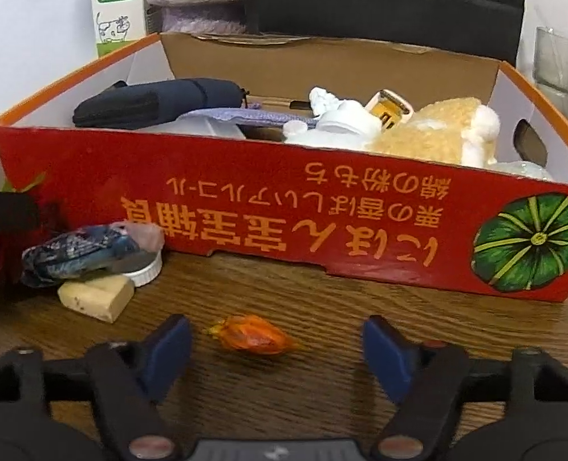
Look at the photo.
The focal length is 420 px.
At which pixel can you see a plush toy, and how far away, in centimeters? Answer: (437,137), 18.4 cm
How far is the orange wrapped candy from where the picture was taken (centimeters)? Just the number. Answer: 16.3
